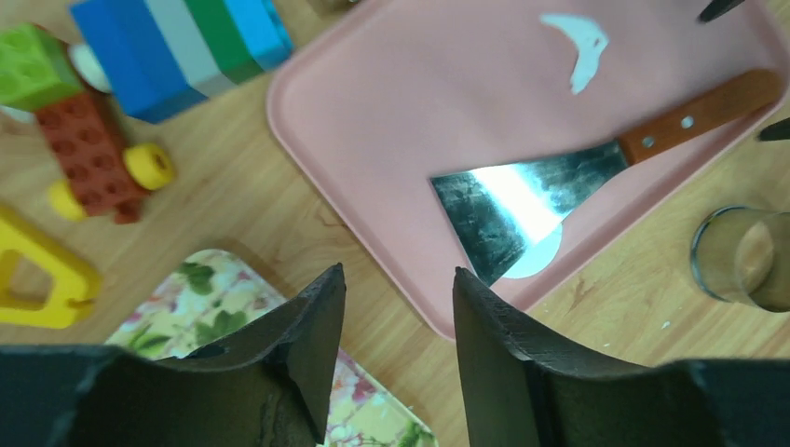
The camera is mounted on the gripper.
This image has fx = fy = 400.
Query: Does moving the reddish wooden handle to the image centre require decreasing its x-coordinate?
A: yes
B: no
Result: A
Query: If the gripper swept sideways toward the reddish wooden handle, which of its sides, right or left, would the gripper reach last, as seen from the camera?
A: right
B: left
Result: A
